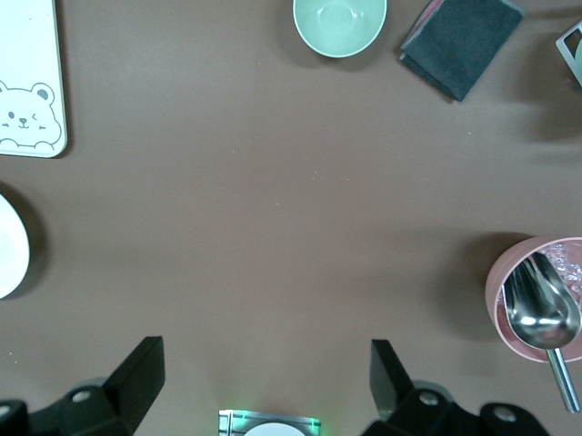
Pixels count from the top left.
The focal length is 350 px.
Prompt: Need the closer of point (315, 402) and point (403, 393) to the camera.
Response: Going with point (403, 393).

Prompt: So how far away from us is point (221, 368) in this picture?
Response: I'd say 64.4cm.

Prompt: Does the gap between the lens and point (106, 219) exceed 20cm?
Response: yes

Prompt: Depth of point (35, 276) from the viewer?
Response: Depth: 61.0cm.

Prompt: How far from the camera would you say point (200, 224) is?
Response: The camera is 57.7cm from point (200, 224).

